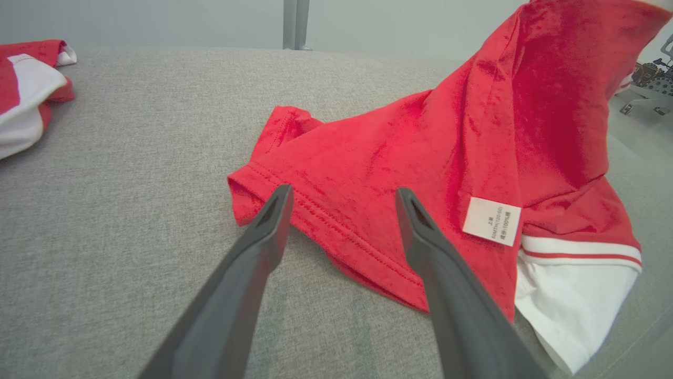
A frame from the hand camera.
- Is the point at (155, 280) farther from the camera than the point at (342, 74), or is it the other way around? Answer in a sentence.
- I think the point at (342, 74).
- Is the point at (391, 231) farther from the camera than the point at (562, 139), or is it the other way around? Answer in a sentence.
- I think the point at (562, 139).
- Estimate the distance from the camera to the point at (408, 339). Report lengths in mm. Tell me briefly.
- Around 147 millimeters.
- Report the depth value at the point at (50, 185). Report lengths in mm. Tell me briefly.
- 154 millimeters or so.
